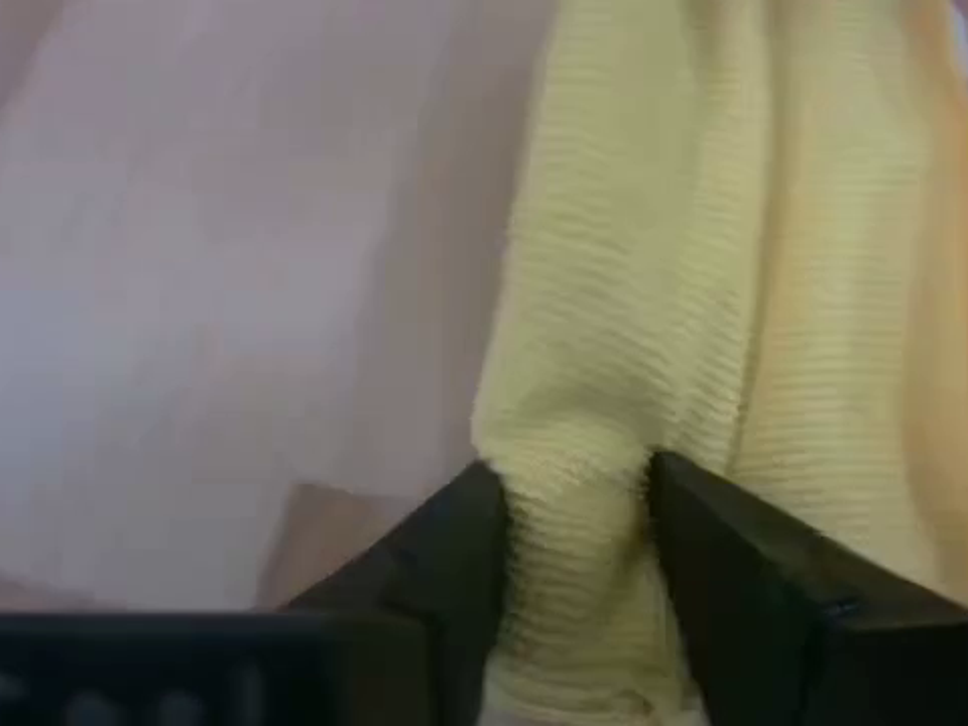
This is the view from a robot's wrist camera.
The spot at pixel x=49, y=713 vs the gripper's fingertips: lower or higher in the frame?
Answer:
lower
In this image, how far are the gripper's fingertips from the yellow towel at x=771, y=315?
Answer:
4.5cm
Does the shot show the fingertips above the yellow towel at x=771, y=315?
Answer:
no
